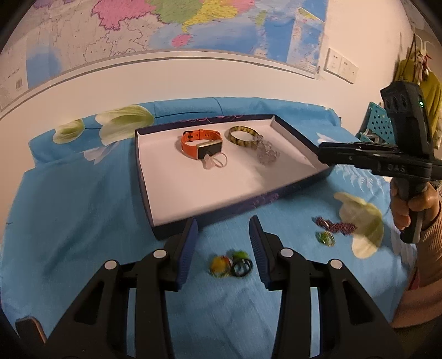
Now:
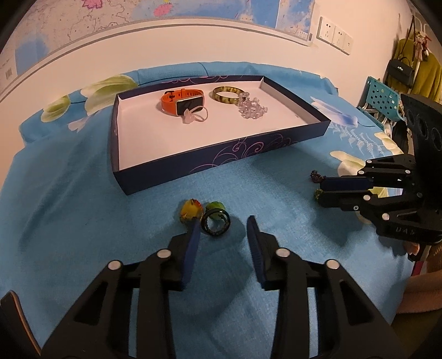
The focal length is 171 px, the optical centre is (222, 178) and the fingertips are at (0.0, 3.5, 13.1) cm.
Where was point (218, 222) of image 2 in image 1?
[242, 266]
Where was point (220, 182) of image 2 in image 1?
[241, 231]
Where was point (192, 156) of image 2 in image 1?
[220, 211]
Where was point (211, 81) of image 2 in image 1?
[227, 120]
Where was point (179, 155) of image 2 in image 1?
[208, 212]
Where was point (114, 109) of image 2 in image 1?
[134, 147]
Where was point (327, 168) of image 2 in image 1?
[330, 210]
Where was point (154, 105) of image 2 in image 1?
[173, 144]
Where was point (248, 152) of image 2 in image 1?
[265, 202]
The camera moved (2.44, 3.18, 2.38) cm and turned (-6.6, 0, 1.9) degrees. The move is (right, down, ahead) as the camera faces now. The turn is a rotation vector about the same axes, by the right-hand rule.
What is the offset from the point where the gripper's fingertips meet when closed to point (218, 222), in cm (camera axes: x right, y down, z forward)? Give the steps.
Same point in image 1: (242, 266)
Lens distortion: too large to triangulate
Depth ≈ 13.1 cm
Right of the camera = (x - centre x) · depth / focal length = (218 - 222) · 13.1 / 171 = -0.3 cm
Down from the camera = (y - centre y) · depth / focal length = (222 - 178) · 13.1 / 171 = 3.4 cm
Offset = (right, down, depth) - fingertips = (-0.3, 3.4, 13.1) - (0.0, 3.5, 13.1) = (-0.3, -0.1, 0.0) cm
If I closed now, would that point be between the fingertips? yes
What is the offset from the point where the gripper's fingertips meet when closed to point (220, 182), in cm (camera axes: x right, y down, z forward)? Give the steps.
Same point in image 1: (241, 231)
Lens distortion: too large to triangulate
Depth ≈ 15.8 cm
Right of the camera = (x - centre x) · depth / focal length = (220 - 222) · 15.8 / 171 = -0.2 cm
Down from the camera = (y - centre y) · depth / focal length = (182 - 178) · 15.8 / 171 = 0.4 cm
Offset = (right, down, depth) - fingertips = (-0.2, 0.4, 15.8) - (0.0, 3.5, 13.1) = (-0.2, -3.1, 2.7) cm
If I closed now, would that point be between the fingertips? no
